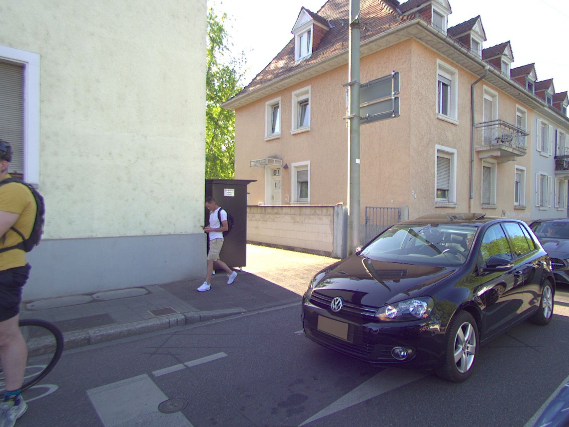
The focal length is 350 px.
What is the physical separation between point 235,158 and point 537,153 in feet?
58.3

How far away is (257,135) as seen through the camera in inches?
758

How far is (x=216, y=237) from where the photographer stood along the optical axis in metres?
6.48

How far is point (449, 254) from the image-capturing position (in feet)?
16.2

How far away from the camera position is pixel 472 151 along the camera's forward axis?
1489 cm

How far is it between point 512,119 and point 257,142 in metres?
13.2

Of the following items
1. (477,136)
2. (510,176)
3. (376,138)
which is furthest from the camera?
(510,176)

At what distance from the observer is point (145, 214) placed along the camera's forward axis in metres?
6.53

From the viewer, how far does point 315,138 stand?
51.2ft

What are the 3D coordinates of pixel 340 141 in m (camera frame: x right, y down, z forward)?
(2.31, -2.88, 14.53)

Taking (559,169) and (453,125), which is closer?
(453,125)

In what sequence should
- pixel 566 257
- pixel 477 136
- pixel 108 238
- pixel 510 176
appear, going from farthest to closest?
pixel 510 176 → pixel 477 136 → pixel 566 257 → pixel 108 238

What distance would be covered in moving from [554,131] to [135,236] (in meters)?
26.0

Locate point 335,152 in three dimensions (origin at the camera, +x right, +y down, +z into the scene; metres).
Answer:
(2.14, -2.44, 14.71)

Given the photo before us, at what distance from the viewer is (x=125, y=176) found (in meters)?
6.31

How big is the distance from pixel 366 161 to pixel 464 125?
4670 millimetres

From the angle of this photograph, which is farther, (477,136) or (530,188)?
(530,188)

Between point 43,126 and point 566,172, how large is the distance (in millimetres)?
28396

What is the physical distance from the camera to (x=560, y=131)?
2285 cm

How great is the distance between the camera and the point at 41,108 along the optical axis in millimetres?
5509

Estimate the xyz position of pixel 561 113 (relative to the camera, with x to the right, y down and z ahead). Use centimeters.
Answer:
(1728, -599, 2154)

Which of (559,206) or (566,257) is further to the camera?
(559,206)

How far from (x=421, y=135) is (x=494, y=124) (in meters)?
6.90
